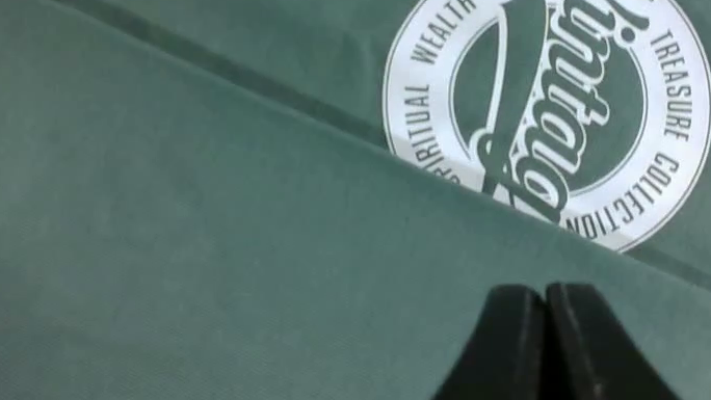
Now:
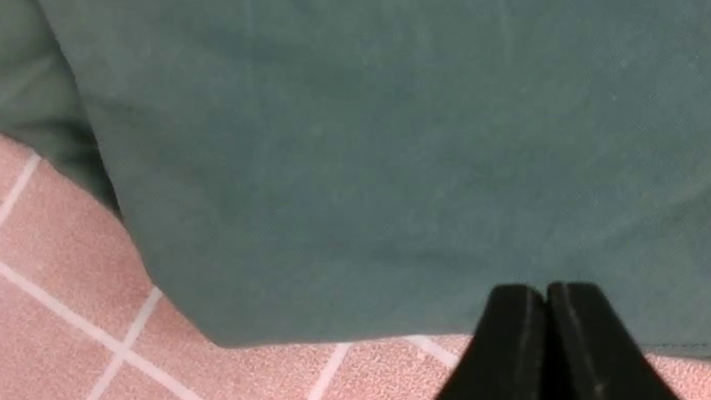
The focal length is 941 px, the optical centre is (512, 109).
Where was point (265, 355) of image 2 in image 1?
out of view
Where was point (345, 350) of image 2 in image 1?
out of view
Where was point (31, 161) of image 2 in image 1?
out of view
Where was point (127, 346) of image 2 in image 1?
out of view
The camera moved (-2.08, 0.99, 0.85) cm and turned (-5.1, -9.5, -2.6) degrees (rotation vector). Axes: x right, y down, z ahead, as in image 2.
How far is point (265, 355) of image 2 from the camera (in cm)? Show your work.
In image 1: out of view, so can't triangulate
Estimated depth ≈ 23.4 cm
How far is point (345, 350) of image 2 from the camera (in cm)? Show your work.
In image 1: out of view, so can't triangulate
Estimated depth ≈ 22.8 cm
